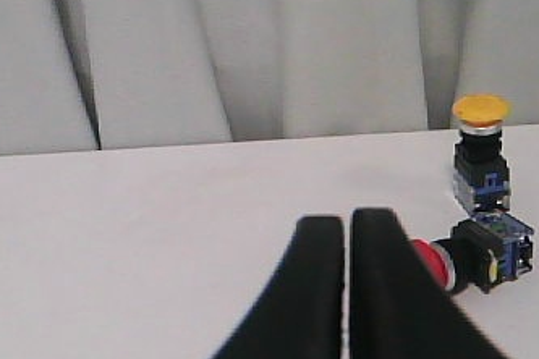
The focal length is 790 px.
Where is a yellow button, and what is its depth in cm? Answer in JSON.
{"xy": [476, 109], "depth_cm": 53.0}
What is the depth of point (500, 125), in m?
0.53
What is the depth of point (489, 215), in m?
0.49
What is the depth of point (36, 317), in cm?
47.5
